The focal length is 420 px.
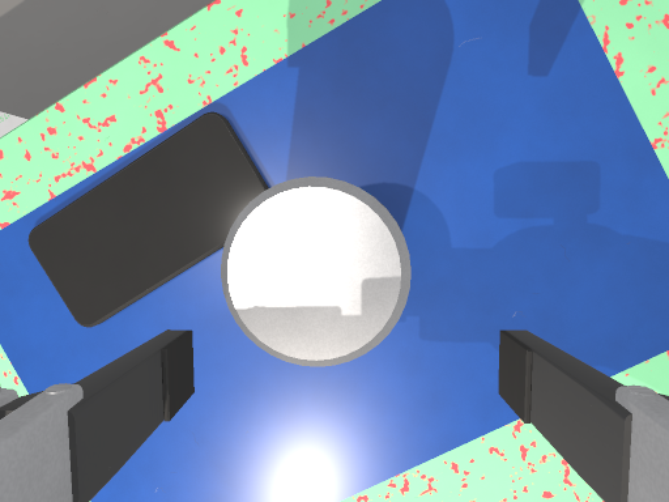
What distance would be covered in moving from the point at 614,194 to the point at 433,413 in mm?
175

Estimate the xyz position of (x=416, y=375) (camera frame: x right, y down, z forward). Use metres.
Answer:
(0.053, 0.080, 0.269)

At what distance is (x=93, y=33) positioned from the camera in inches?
28.13

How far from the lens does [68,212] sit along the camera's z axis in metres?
0.270

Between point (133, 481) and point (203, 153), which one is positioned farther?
point (133, 481)

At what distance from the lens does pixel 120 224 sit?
0.878ft

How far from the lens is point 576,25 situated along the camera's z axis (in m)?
0.244

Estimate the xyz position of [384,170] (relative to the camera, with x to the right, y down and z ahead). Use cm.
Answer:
(3.1, -5.0, 26.0)

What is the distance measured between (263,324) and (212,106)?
0.167 meters

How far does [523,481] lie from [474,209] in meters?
0.178

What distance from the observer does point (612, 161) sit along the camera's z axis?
0.249 meters

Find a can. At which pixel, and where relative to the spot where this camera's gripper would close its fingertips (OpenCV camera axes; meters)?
[315, 271], offset (-0.011, -0.030, 0.015)

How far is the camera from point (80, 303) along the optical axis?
0.900ft

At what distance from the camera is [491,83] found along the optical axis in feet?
0.821

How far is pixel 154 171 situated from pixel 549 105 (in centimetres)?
24.5

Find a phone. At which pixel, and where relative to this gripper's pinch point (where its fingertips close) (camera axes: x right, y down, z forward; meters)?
(148, 220), offset (-0.122, -0.057, 0.124)

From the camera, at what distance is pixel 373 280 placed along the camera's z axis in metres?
0.155

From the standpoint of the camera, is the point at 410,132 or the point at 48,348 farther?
the point at 48,348
